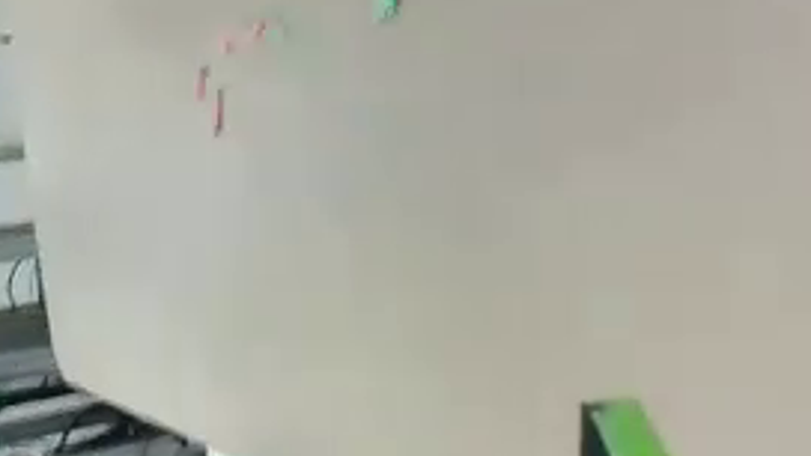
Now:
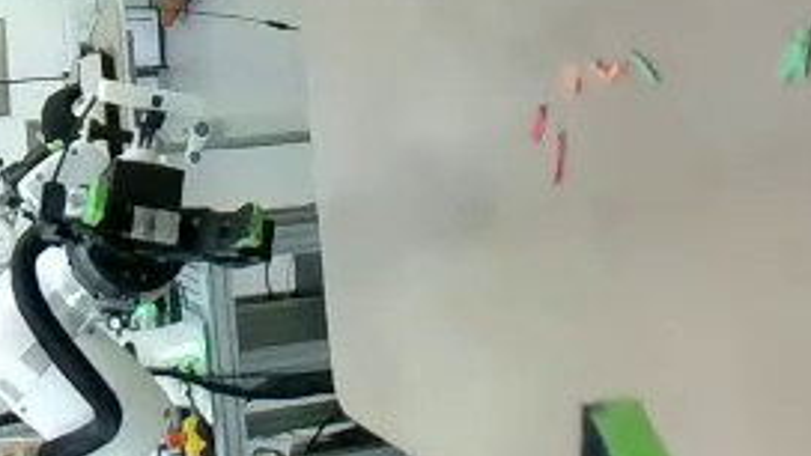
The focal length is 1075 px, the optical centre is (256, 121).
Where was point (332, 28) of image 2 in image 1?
[35, 19]
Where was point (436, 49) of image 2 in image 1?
[118, 29]
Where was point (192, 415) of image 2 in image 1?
out of view
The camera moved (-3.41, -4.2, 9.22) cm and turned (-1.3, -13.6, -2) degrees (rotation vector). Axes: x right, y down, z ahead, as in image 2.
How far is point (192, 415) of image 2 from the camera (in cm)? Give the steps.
In image 1: out of view, so can't triangulate
Depth by eye: about 244.8 cm
